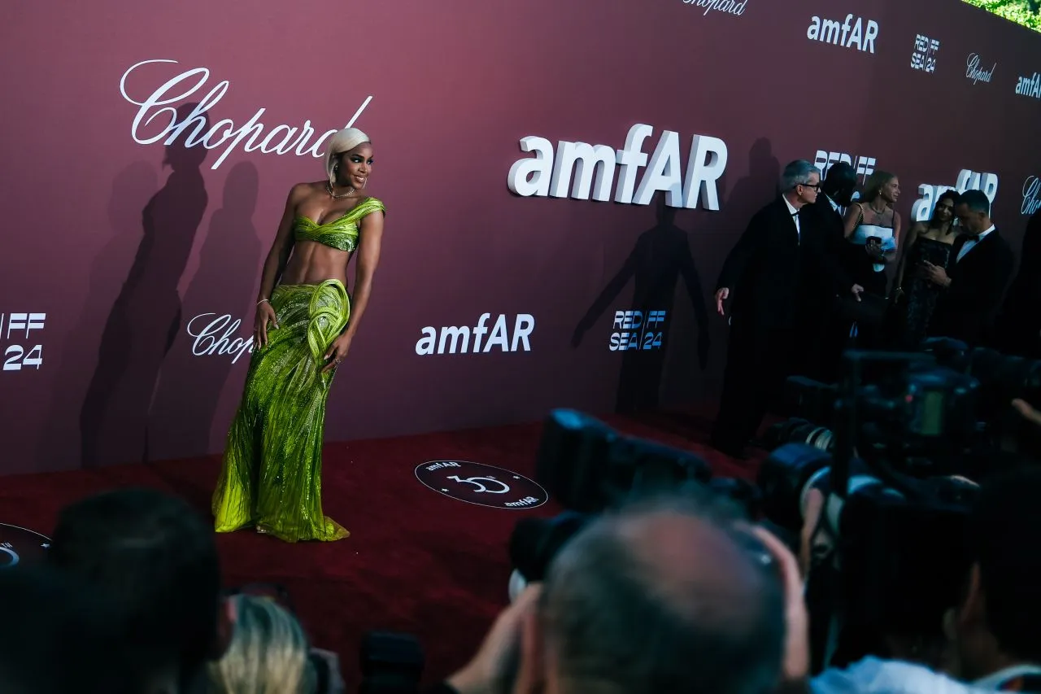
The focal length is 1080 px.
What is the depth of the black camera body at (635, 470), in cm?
139.6
